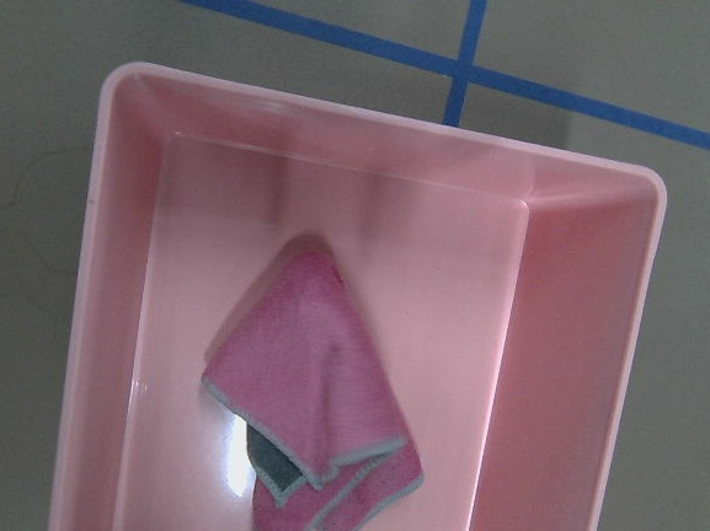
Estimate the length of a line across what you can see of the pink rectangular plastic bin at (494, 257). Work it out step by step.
Actual size ≈ 24.5 cm
Edges: (74, 323), (622, 394)
Size in pixels = √((622 − 74)² + (394 − 323)²) = 553 px
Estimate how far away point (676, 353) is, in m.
0.39
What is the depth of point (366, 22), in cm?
32.7
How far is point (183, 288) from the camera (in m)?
0.33
